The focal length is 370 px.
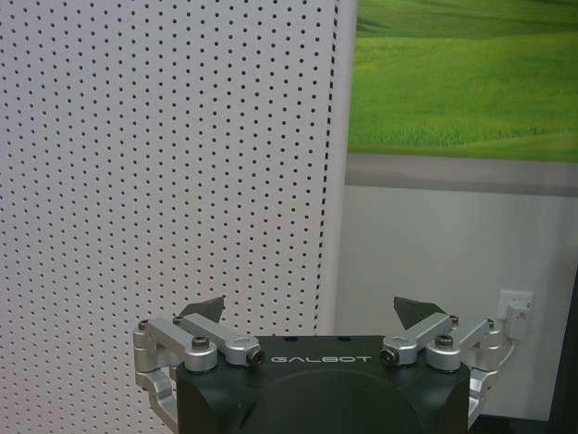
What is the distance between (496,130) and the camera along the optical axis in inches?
36.38

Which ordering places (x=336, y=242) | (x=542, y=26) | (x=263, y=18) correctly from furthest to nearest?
(x=542, y=26)
(x=336, y=242)
(x=263, y=18)

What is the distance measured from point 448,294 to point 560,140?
485 millimetres

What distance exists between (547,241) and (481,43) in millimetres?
537

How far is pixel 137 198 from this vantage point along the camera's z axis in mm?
485

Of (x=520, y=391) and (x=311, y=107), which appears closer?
(x=311, y=107)

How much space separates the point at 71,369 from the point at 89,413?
0.247 ft

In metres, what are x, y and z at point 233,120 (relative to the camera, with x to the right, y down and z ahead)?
(-0.069, -0.119, 0.453)

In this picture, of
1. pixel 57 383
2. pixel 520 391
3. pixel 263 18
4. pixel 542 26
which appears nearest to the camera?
pixel 263 18

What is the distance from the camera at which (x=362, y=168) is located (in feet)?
3.204

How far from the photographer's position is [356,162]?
3.199 ft

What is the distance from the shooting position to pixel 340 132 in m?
0.456

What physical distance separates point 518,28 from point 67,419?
1.231 meters

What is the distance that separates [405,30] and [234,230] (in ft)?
2.444

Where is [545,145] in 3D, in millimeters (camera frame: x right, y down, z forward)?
(650, -181, 917)

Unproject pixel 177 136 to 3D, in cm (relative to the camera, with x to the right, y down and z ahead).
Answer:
(-14.2, -10.2, 46.4)

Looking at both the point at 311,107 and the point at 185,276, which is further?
the point at 185,276

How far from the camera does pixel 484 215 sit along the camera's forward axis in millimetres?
960

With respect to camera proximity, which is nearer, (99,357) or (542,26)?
(99,357)

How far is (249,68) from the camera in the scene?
0.440 m

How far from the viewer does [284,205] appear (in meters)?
0.466

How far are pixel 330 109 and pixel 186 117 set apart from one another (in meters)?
0.180

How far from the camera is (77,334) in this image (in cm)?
53.1
